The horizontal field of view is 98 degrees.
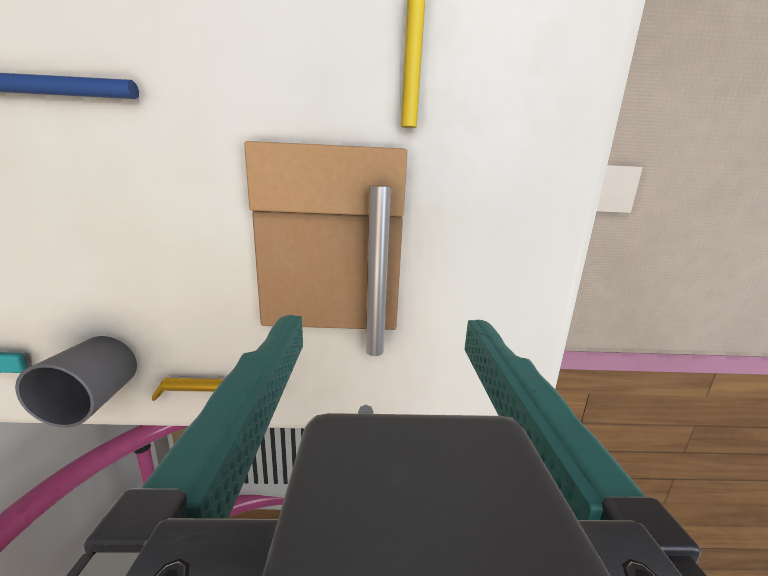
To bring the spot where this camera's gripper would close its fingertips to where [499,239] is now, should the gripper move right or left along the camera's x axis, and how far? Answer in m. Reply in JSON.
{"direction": "right", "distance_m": 0.096}

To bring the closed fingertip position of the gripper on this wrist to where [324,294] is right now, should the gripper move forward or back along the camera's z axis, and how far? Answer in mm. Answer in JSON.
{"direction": "forward", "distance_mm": 119}

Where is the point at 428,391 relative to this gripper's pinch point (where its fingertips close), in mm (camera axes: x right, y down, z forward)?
(43, 78, 157)

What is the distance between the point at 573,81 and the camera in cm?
24.5

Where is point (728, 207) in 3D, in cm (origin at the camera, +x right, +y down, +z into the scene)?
(103.5, -24.2, 100.8)

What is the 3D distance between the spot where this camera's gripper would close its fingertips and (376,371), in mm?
159

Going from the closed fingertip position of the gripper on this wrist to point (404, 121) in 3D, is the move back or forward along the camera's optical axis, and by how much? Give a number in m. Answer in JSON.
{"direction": "forward", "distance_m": 0.074}

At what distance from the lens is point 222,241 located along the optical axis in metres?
0.276

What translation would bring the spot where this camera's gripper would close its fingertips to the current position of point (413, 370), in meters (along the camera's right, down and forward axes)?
(0.027, 0.055, 0.149)

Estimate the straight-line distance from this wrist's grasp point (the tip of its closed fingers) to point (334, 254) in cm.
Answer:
12.6

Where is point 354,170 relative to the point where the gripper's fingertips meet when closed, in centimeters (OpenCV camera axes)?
(-2.3, -11.0, 8.4)

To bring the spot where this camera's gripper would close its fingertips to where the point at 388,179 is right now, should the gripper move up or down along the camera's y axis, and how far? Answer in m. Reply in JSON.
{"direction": "up", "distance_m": 0.105}

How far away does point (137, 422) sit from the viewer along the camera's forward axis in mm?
329

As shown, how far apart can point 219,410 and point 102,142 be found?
26.8 cm

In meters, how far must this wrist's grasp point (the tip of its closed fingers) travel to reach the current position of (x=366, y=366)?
0.157

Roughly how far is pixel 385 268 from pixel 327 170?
86 mm

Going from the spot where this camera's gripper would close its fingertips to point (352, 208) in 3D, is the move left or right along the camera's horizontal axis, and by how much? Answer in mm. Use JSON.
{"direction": "left", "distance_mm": 25}

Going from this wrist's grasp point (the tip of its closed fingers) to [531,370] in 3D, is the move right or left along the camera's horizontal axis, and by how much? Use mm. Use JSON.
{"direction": "right", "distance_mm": 53}

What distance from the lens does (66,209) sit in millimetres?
265

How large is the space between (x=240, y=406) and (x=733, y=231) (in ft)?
4.822
